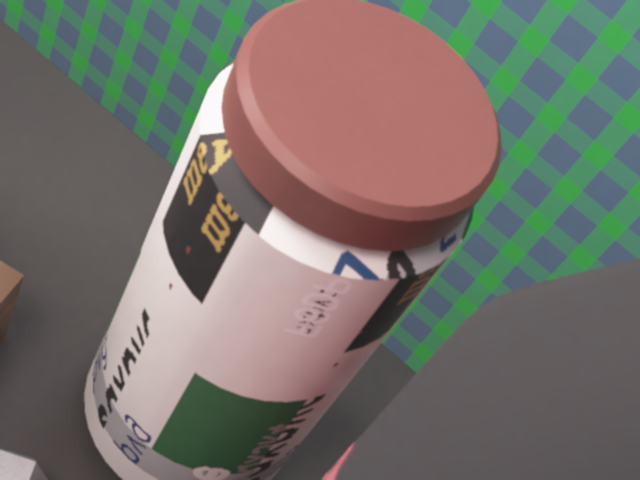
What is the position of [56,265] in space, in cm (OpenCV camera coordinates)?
(-8.4, 0.8, 37.0)

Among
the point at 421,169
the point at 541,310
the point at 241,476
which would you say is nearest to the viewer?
the point at 541,310

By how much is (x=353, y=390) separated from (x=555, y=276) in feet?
1.370

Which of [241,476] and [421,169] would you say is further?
[241,476]

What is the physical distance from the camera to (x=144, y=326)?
0.939ft

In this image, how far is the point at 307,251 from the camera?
236 mm

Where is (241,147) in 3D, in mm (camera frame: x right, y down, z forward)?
(-16, -18, 233)

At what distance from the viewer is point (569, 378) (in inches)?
5.48

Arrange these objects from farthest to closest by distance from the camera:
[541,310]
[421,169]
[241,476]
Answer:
[241,476] → [421,169] → [541,310]

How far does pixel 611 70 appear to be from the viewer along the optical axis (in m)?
0.665

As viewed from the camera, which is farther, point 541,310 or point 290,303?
point 290,303

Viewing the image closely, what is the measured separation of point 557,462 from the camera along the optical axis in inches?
5.35

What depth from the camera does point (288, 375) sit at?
0.890ft

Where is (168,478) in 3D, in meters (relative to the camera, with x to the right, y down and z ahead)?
(-0.042, 0.066, 0.320)

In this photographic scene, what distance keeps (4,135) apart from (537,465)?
11.51 inches

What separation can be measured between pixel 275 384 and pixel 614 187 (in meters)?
0.478

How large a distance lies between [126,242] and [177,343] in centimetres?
11.5

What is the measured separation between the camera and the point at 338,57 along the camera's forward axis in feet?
0.802

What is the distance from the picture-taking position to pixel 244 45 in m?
0.238

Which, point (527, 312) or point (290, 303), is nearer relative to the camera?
point (527, 312)

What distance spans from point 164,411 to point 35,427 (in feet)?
0.196

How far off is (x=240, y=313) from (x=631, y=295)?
12.7cm

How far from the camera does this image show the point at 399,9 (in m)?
0.726
